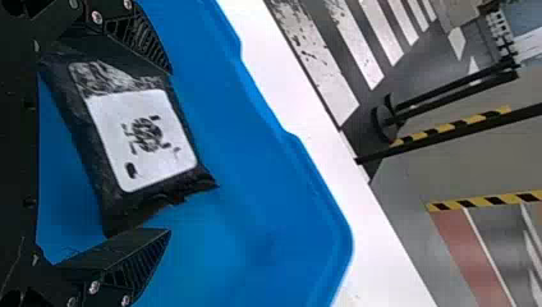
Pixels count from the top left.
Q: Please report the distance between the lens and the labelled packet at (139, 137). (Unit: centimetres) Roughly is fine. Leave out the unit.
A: 19
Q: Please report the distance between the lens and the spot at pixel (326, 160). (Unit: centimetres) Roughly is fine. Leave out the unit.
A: 38
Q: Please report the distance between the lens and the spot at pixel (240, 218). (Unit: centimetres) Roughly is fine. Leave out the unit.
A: 26
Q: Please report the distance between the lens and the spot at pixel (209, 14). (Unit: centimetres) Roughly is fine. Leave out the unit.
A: 21
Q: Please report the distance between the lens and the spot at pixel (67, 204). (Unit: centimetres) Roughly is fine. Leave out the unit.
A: 18
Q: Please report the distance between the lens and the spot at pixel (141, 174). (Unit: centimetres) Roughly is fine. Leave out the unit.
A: 18
